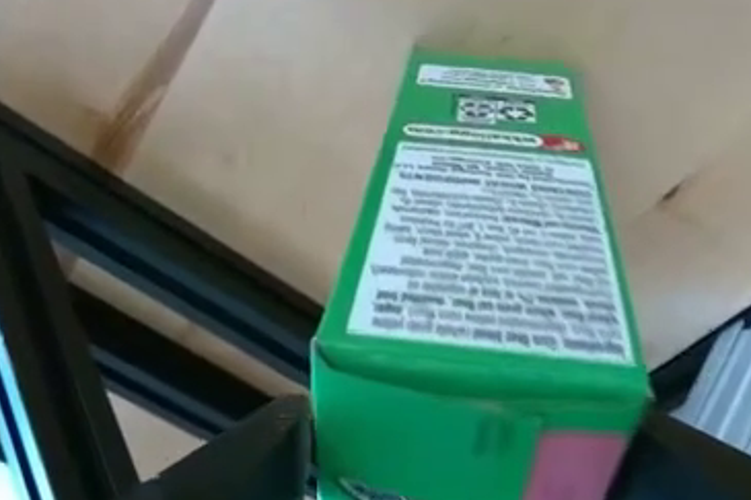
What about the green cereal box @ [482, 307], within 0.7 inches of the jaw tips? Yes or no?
no
